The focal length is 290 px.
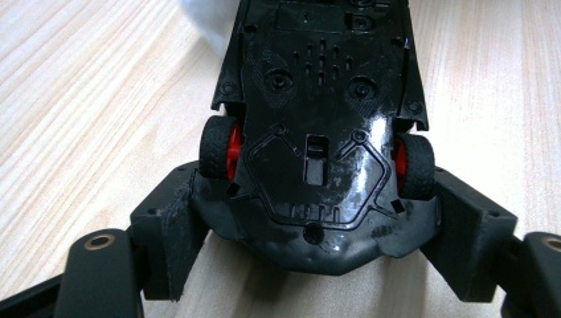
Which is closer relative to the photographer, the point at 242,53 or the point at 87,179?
the point at 242,53

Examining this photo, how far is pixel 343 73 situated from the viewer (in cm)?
8.4

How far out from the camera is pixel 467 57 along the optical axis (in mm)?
138

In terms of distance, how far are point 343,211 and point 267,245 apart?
20 mm

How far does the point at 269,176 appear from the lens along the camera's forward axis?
0.074m

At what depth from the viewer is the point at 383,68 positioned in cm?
8.5

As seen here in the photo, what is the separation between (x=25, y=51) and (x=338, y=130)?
0.194 m

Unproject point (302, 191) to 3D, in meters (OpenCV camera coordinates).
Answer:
(0.005, 0.008, 0.072)

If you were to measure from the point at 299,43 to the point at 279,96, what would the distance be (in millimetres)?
20

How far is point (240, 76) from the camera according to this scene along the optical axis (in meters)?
0.087

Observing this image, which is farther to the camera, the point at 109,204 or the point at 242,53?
the point at 109,204

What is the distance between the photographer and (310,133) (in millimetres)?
78

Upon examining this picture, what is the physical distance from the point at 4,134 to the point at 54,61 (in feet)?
0.158

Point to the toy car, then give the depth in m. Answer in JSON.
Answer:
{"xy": [324, 133], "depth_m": 0.077}

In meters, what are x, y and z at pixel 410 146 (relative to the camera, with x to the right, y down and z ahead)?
(0.034, -0.003, 0.076)

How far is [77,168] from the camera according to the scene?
4.97 inches

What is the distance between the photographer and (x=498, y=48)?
0.139 metres

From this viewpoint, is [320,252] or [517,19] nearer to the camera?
[320,252]
